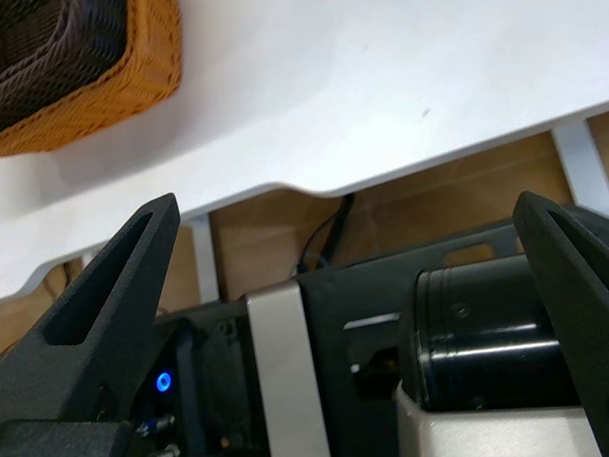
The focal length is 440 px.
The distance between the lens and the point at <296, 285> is 35 cm.
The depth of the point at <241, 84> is 43 cm.
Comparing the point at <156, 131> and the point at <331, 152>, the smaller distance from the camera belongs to the point at <331, 152>.
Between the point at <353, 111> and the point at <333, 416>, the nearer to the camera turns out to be the point at <333, 416>.
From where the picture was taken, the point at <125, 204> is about 47 cm away.
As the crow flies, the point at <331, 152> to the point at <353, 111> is 4 cm.
